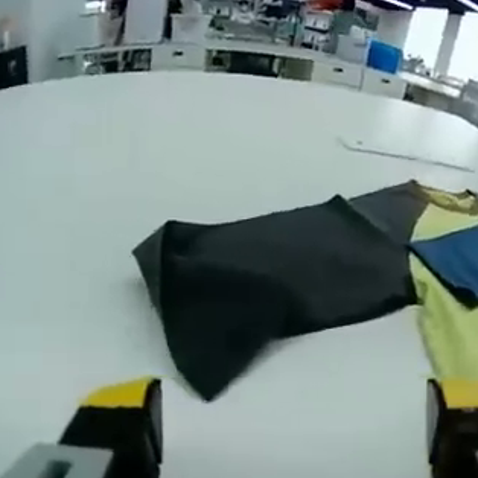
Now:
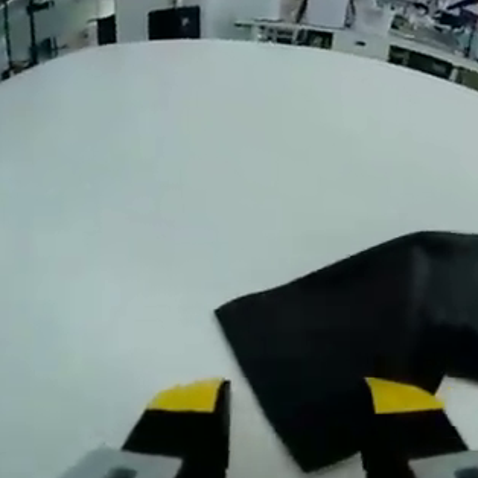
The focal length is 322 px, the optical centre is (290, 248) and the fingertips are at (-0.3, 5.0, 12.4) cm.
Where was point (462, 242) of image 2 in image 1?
[205, 231]
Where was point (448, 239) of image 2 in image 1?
[193, 231]
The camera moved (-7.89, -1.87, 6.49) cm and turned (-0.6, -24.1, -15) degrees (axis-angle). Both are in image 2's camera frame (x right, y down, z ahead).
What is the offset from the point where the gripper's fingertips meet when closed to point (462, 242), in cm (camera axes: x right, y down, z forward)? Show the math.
Match in image 1: (205, 231)
Lens distortion: too large to triangulate
Estimated depth ~ 19.6 cm
Right of the camera ~ 11.6 cm
Down from the camera ~ -0.4 cm
From the fingertips = (right, down, depth) - fingertips = (11.6, -0.4, 19.6) - (-0.3, 5.0, 12.4) = (11.9, -5.4, 7.2) cm
Between the fingers? no
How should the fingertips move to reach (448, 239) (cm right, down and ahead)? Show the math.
Match in image 1: (193, 231)
Lens distortion: too large to triangulate
Estimated depth ~ 19.3 cm
Right of the camera ~ 10.3 cm
Down from the camera ~ -0.6 cm
From the fingertips = (right, down, depth) - fingertips = (10.3, -0.6, 19.3) - (-0.3, 5.0, 12.4) = (10.6, -5.6, 6.9) cm
Between the fingers? no
